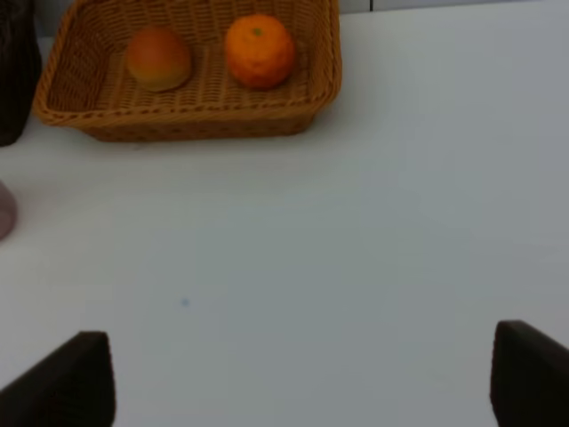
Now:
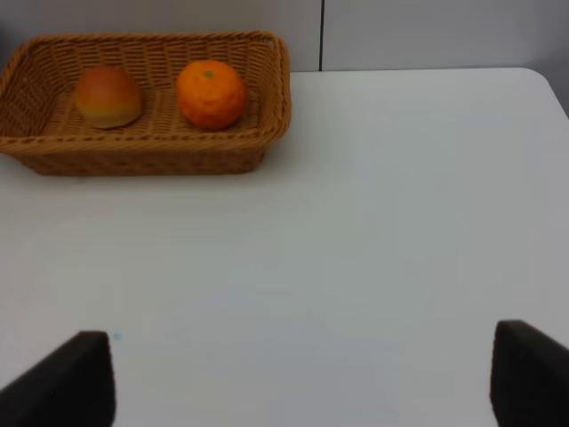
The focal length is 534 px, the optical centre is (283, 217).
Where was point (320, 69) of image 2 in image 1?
[371, 11]
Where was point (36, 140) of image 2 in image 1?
[96, 115]
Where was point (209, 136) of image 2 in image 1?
[260, 104]
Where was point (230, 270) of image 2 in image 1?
[286, 237]
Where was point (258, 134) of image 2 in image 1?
[309, 101]
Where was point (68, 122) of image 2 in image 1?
[122, 84]
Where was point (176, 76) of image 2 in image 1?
[223, 30]
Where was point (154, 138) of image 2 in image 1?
[207, 108]
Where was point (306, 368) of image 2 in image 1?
[361, 334]
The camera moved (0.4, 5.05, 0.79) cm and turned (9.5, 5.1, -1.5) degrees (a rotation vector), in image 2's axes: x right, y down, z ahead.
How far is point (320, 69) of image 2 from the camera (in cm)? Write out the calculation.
Same point in image 1: (371, 11)
Lens distortion: small
With the camera's turn undone = (371, 11) rotated by (-9.5, -5.1, 1.5) degrees = (324, 111)
Parallax in y = 111 - 69 = 42 px
Pixels from centre = 111 - 217 = -106 px
Depth = (focal length · move down - pixels from centre · move ahead) / parallax = (534 · 5.05 - (-106) · 0.79) / 42 = (2696.7 - (-83.74)) / 42 = 2780.44 / 42 = 66.2 cm
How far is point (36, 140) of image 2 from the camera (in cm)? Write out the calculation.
Same point in image 1: (96, 115)
Lens distortion: small
With the camera's turn undone = (96, 115) rotated by (-9.5, -5.1, 1.5) degrees = (46, 197)
Parallax in y = 197 - 140 = 57 px
Pixels from centre = 197 - 217 = -20 px
Depth = (focal length · move down - pixels from centre · move ahead) / parallax = (534 · 5.05 - (-20) · 0.79) / 57 = (2696.7 - (-15.8)) / 57 = 2712.5 / 57 = 47.6 cm
